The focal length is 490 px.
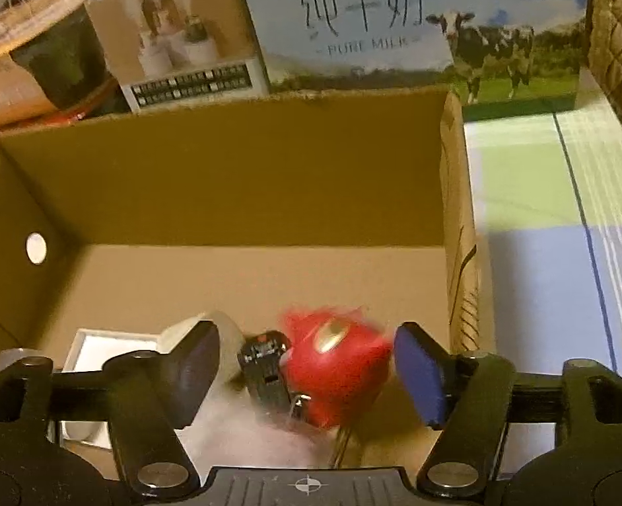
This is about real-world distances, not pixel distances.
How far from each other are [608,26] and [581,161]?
6.85 inches

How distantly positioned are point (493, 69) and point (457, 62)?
3.2 centimetres

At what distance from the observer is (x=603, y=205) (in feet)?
1.065

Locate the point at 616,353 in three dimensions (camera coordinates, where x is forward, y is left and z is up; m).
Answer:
(0.255, -0.185, -0.064)

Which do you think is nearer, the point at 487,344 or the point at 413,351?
the point at 413,351

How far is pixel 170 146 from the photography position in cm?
29.4

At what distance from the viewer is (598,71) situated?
1.410 ft

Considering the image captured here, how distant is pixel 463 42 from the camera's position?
34.8cm

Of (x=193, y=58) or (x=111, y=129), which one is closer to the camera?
(x=111, y=129)

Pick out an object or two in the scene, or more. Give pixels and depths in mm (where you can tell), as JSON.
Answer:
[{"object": "blurred red figurine", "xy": [335, 365]}, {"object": "toy car", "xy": [263, 368], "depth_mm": 276}]

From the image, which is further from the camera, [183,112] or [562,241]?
[562,241]

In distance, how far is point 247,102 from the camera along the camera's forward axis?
26.0cm

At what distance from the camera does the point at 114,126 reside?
28.8 centimetres

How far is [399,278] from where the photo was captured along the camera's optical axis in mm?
325

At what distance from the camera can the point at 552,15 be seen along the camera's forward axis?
0.322 metres

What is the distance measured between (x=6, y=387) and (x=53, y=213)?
340 mm

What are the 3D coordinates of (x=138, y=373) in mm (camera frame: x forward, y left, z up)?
(89, 33, -23)

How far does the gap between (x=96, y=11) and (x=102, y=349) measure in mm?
263
